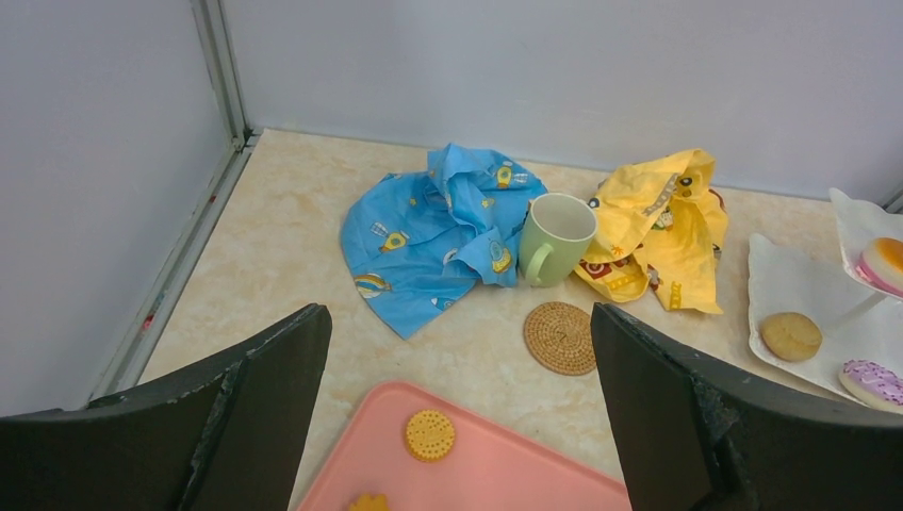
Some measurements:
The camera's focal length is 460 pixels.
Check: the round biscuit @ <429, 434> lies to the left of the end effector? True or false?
True
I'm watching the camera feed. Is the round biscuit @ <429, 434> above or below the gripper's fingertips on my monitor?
In the photo, the round biscuit @ <429, 434> is below the gripper's fingertips.
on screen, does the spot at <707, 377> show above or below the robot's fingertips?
In the photo, the spot at <707, 377> is below the robot's fingertips.
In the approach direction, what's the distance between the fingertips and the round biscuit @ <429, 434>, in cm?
About 7.0 cm, forward only.
